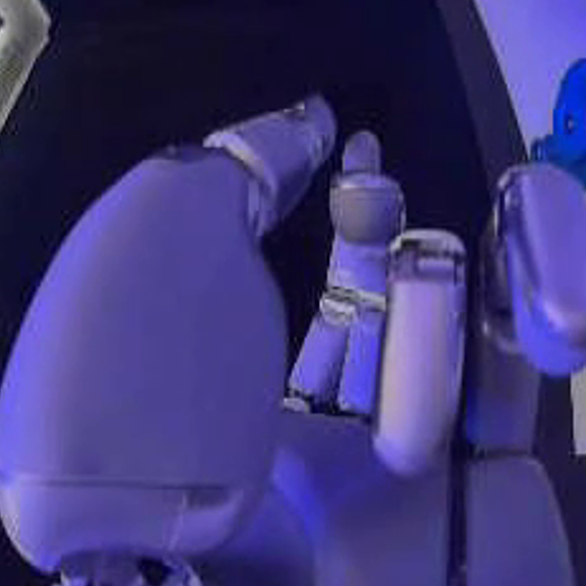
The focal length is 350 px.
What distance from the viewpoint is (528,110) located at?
23.7cm

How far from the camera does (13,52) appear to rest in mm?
993

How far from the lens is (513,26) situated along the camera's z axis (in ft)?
0.781

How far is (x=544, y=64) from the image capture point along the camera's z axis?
20.1 cm

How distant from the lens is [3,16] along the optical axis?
91.5cm

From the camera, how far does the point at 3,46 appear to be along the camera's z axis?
0.940 m

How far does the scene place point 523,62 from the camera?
0.233 metres

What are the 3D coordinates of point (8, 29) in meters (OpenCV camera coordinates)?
(-1.194, -0.832, 0.951)

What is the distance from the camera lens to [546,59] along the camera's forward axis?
0.644 ft

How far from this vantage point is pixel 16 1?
957 millimetres
